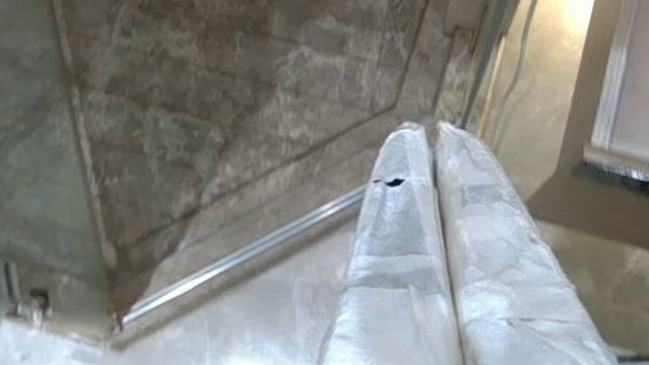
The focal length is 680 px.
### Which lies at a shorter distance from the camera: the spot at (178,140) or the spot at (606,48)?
the spot at (606,48)

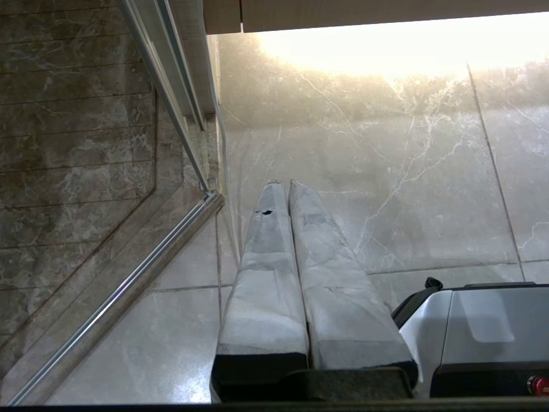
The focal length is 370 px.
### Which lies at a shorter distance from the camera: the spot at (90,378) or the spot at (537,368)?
the spot at (537,368)

